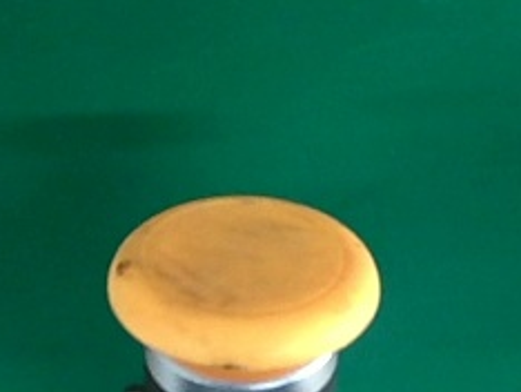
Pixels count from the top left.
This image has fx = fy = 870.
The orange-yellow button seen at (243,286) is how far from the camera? 4.6 in.
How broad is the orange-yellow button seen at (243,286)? 1.4 in.
